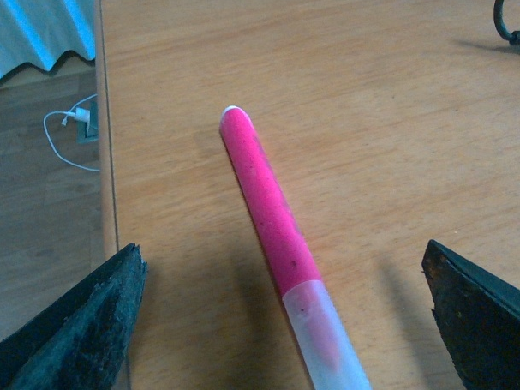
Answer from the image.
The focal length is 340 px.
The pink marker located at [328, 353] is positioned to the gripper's right.
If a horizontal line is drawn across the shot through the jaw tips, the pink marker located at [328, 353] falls below it.
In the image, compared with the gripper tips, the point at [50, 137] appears higher.
